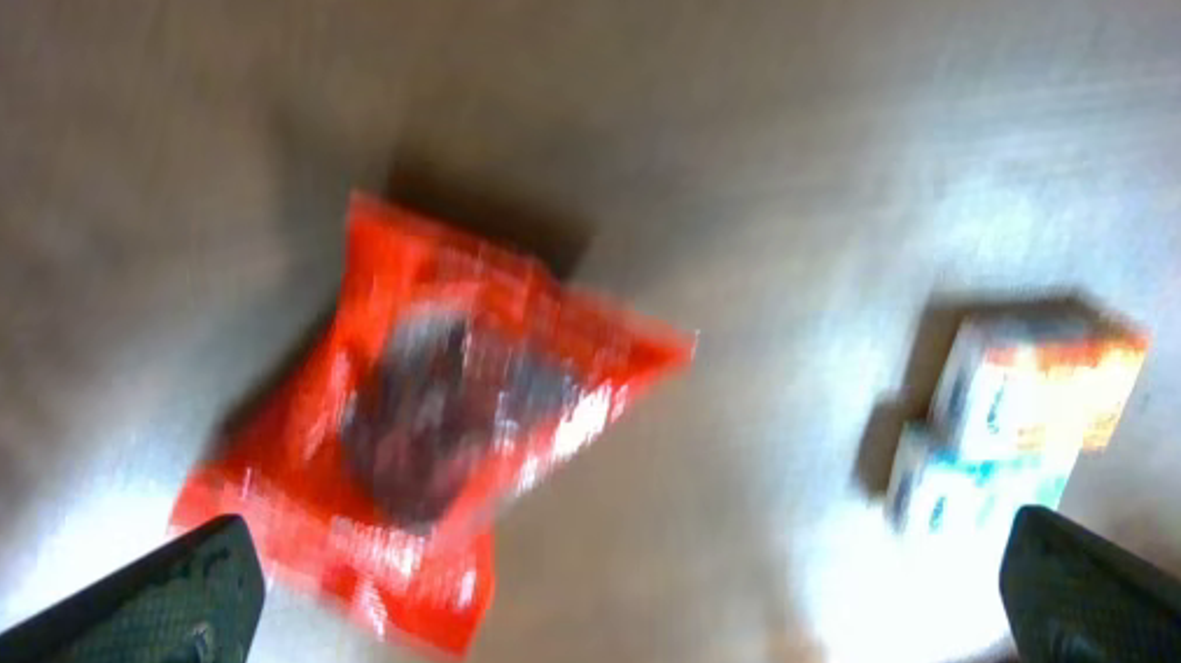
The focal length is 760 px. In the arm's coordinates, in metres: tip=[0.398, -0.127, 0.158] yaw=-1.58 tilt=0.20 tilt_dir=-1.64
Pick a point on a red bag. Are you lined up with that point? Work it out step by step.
Red bag: pixel (472, 372)
Where the gripper would land: (534, 159)
Gap right in the picture ≈ -0.024 m
Gap up in the picture ≈ -0.052 m
Picture right, in the arm's axes = (cos(yaw), sin(yaw)) = (cos(-1.58), sin(-1.58)) = (-0.009, -1.000)
Picture up, in the arm's axes = (-sin(yaw), cos(yaw)) = (1.000, -0.009)
Move = gap right × picture right + gap up × picture up = -0.024 × (-0.009, -1.000) + (-0.052) × (1.000, -0.009) = (-0.052, 0.024) m
Goal = tip + move = (0.398, -0.127) + (-0.052, 0.024) = (0.346, -0.103) m
Distance to move = √((-0.052)² + 0.024²) = 0.057 m
Lined up (within 0.02 m)? 0.057 ≥ 0.02, so no
